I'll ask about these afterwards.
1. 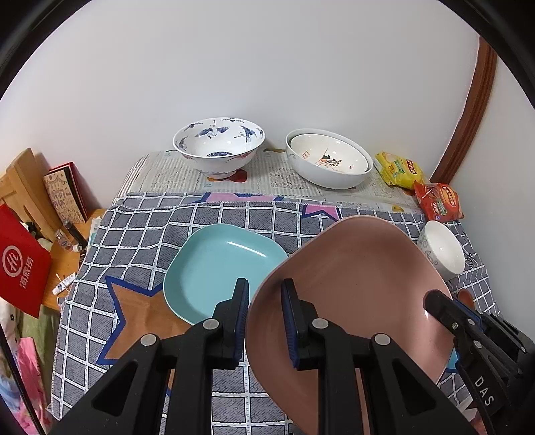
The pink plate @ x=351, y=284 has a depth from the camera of fourteen centimetres.
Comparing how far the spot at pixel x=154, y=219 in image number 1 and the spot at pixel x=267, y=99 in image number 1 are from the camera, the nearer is the spot at pixel x=154, y=219 in image number 1.
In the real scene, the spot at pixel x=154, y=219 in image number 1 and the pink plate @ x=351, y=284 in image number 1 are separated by thirty-one centimetres, point to point.
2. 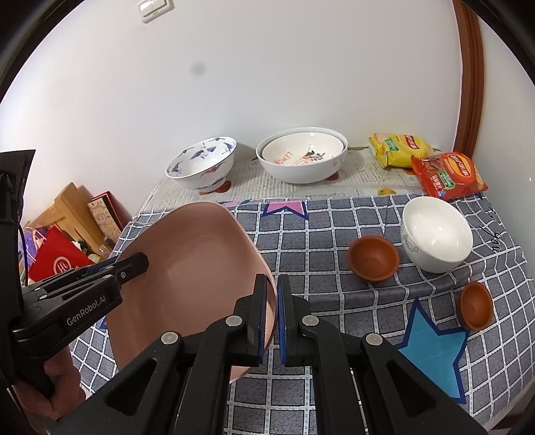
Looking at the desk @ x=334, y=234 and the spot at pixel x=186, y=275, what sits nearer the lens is the spot at pixel x=186, y=275.
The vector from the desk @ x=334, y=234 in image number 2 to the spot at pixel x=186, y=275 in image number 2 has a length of twenty-three centimetres.
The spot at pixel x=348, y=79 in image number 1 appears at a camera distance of thirty-six centimetres.
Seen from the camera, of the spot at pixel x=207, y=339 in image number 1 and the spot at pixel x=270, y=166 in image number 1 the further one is the spot at pixel x=270, y=166 in image number 1.
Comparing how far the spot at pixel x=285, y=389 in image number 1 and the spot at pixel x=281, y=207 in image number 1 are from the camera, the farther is the spot at pixel x=281, y=207 in image number 1.
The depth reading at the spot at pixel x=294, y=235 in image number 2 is thirty-three centimetres.
